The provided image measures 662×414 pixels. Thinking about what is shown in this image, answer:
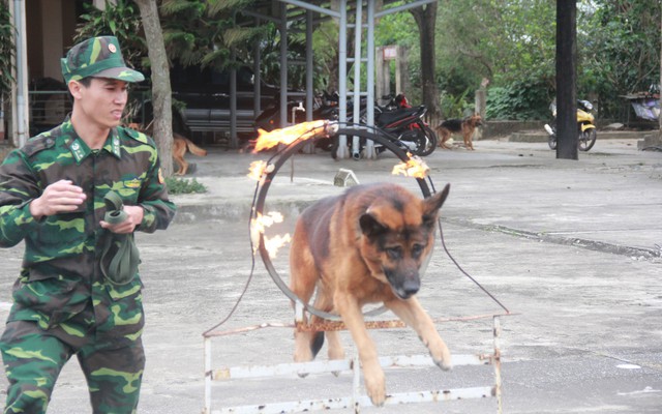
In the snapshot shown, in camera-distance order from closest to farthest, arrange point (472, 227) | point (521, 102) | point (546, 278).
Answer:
point (546, 278)
point (472, 227)
point (521, 102)

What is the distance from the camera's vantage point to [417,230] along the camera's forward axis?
13.1 ft

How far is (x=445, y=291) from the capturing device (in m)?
9.00

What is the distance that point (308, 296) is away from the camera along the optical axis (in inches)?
182

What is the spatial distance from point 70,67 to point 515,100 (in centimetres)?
3381

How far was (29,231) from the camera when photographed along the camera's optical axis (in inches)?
153

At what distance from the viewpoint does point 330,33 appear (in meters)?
35.5

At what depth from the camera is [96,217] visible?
4020 millimetres

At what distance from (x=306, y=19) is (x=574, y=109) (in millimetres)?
6121

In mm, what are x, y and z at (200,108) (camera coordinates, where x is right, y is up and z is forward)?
(-3027, 2285, 25641)

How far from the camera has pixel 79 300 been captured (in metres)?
3.96

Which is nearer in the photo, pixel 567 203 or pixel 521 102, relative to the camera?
pixel 567 203

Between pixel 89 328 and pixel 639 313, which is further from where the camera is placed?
pixel 639 313

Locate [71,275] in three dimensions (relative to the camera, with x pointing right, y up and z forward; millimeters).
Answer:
(-929, -247, 3973)

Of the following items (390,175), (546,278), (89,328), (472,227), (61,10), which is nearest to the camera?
(89,328)

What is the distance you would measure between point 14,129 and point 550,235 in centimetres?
904

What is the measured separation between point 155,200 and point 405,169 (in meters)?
1.14

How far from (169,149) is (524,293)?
28.5ft

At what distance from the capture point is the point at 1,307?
834 centimetres

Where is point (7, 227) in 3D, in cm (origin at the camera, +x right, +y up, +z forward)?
(-112, -7, 384)

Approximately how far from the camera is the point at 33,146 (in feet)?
13.1

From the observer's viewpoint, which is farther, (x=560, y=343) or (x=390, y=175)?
(x=390, y=175)

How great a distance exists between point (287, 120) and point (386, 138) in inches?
773
